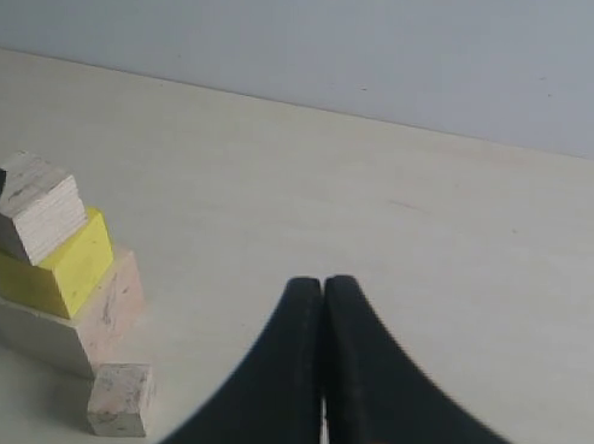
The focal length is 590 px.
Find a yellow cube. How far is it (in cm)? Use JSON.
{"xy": [56, 286], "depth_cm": 42.0}
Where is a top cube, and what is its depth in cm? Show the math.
Location: (40, 209)
Edge pixels: (7, 252), (59, 168)
Size in the image = sqrt((59 - 7)^2 + (252 - 168)^2) = 99 px
Real size ≈ 6.7 cm
Distance = focal length * real size / size in the image = 590 * 6.7 / 99 = 39.9 cm
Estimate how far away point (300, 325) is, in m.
0.094
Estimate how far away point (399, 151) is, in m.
0.722
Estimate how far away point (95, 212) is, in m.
0.448
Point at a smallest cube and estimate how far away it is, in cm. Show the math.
Location: (122, 389)
Edge pixels: (121, 363), (121, 436)
Size in the image = 436 - 363 = 73 px
Real size ≈ 5.3 cm
Distance = focal length * real size / size in the image = 590 * 5.3 / 73 = 42.8 cm
